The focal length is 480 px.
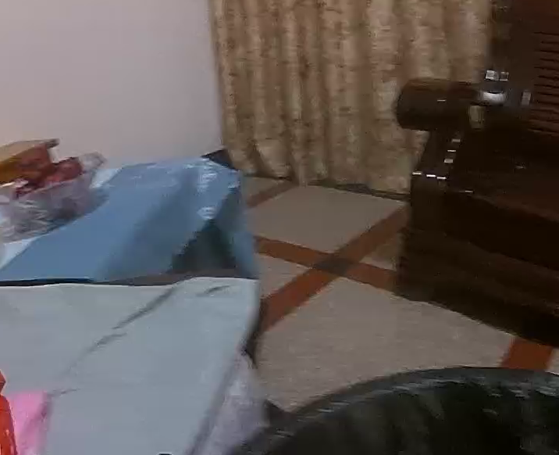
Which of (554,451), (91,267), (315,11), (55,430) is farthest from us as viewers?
(315,11)

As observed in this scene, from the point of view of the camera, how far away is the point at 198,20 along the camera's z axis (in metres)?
2.494

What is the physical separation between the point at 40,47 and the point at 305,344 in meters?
1.688

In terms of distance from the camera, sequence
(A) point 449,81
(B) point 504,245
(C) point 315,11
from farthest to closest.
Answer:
(C) point 315,11 > (A) point 449,81 > (B) point 504,245

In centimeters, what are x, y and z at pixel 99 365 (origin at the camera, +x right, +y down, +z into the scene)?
(-17.3, 12.5, 42.1)

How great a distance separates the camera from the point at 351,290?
146.1 centimetres

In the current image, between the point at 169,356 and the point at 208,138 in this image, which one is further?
the point at 208,138

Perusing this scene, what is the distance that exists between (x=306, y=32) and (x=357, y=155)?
66.9 cm

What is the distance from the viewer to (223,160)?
9.167 ft

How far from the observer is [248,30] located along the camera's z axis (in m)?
2.438

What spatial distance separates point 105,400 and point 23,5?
1.997 meters

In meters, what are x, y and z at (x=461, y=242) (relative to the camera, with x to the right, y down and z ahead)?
(0.477, 0.025, 1.203)

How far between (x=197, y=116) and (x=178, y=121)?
0.444 ft

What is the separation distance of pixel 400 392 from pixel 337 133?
2.122 m

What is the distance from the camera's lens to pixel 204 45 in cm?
256.2

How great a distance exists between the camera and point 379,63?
2090 millimetres

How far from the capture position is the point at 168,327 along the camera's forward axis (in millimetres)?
455

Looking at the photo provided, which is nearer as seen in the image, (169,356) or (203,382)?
(203,382)

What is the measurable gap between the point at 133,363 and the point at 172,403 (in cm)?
8.0

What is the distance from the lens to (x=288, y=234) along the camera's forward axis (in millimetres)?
1918

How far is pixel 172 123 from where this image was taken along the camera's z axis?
97.81 inches

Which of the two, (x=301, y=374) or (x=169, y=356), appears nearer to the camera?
(x=169, y=356)

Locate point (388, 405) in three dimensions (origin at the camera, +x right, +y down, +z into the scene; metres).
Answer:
(0.077, 0.122, 0.313)
